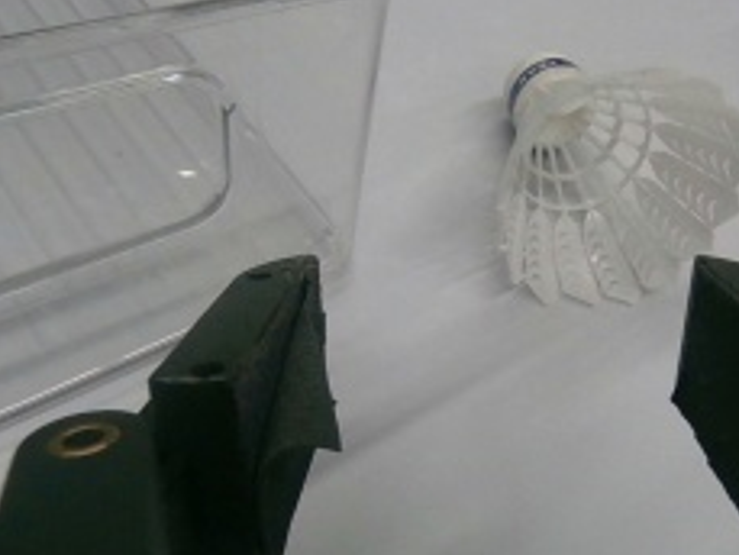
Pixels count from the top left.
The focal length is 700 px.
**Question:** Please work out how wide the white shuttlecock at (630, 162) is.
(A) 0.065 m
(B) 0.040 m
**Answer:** A

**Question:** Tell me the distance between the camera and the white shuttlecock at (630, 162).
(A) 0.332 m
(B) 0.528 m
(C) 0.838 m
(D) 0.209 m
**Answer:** D

